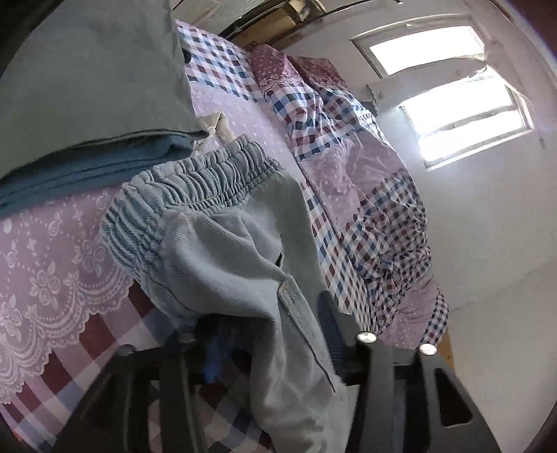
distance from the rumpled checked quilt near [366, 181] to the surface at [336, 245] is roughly 303 mm
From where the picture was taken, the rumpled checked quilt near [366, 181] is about 696 mm away.
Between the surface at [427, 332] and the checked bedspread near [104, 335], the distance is 1128 mm.
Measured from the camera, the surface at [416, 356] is 62 mm away.
